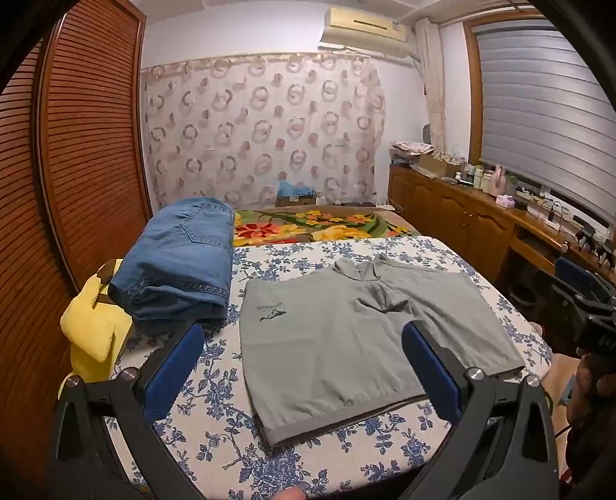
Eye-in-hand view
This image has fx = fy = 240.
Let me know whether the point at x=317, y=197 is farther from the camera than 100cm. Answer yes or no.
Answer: yes
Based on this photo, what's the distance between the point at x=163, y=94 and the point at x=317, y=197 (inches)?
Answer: 72in
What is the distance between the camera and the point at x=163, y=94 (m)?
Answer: 1.52m
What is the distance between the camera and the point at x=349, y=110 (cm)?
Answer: 190cm
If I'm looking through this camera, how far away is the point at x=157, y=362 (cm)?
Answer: 7cm
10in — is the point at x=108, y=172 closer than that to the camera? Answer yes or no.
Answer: no
